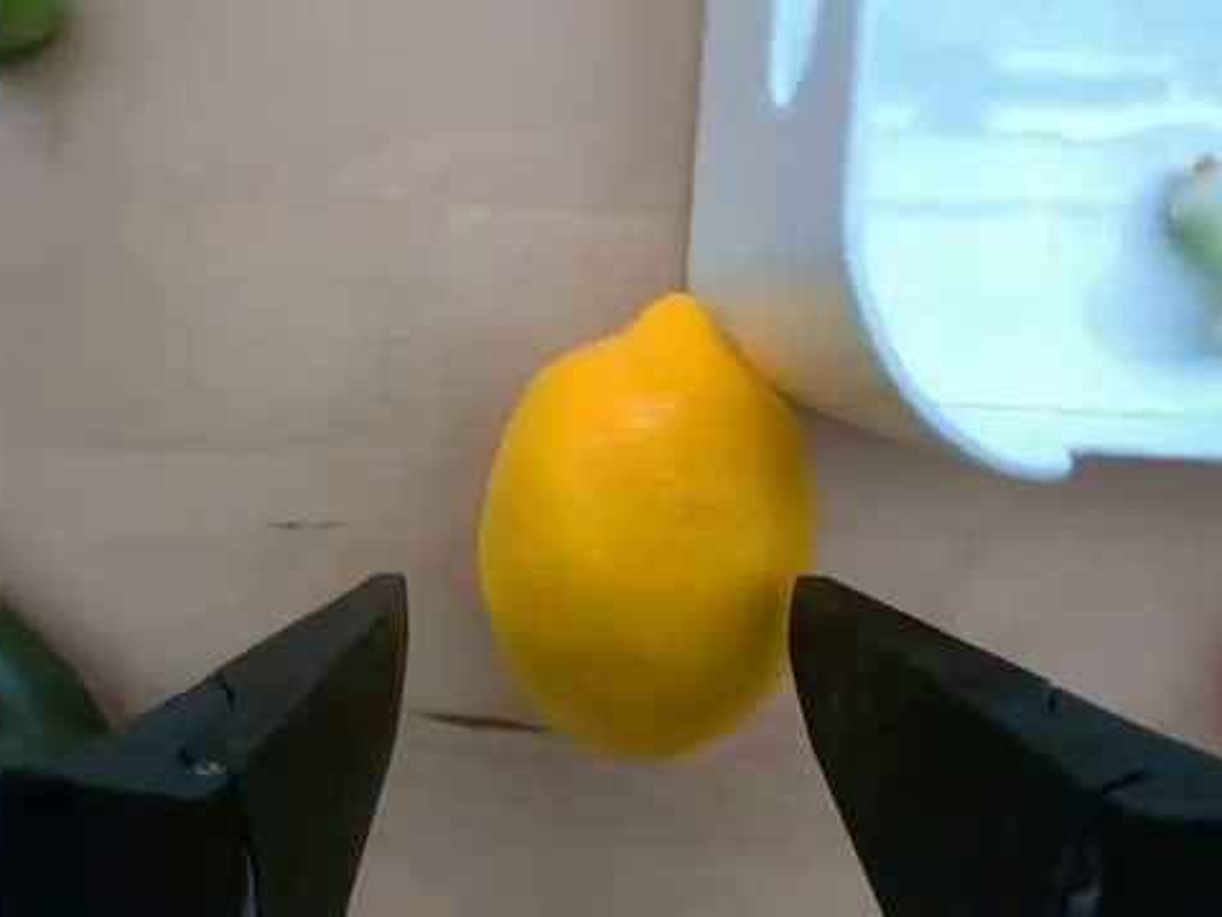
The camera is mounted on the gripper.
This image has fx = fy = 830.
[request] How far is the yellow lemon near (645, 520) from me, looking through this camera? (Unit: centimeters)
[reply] approximately 11.6 cm
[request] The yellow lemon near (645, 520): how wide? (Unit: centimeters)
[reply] approximately 5.5 cm
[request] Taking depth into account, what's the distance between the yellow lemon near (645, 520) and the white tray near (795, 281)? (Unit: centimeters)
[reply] approximately 3.8 cm
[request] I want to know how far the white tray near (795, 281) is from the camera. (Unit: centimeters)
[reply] approximately 11.0 cm
